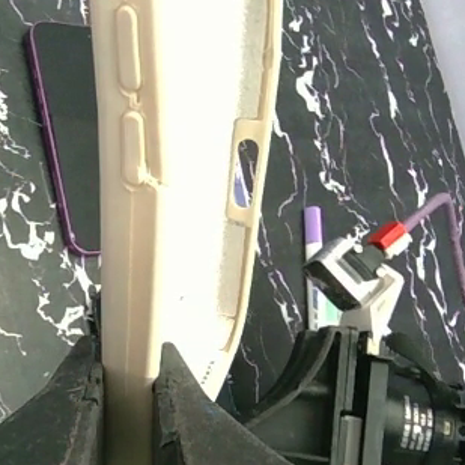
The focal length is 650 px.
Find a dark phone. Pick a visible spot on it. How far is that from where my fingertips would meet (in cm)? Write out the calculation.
Where the fingertips would meet: pixel (128, 353), depth ~ 14.9 cm
Dark phone: pixel (62, 134), depth ~ 39.3 cm
Ahead = object depth - fingertip depth = 39.3 - 14.9 = 24.4 cm
Right of the fingertips ~ -4.4 cm
Down from the fingertips ~ -10.3 cm
Total distance = sqrt(ahead**2 + right**2 + down**2) = sqrt(24.4**2 + (-4.4)**2 + (-10.3)**2) = 26.8 cm
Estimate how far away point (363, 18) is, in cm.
62.6
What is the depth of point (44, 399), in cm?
10.3
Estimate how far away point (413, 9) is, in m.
0.685
